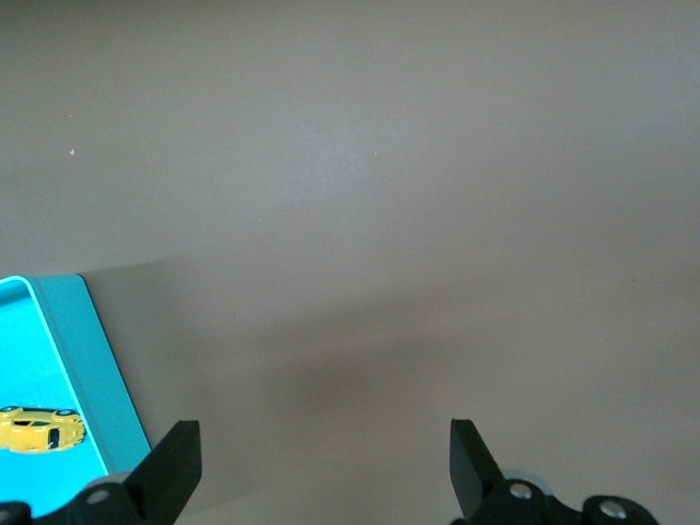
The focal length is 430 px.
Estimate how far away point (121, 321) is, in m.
0.53
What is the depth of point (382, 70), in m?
0.51
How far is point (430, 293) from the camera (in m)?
0.54
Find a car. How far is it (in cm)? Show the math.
Pixel: (43, 430)
Opposite edges: (43, 409), (43, 452)
Size in the image = 452 - 409 = 43 px
Real size ≈ 5.1 cm
Depth = focal length × real size / size in the image = 430 × 5.1 / 43 = 51.0 cm
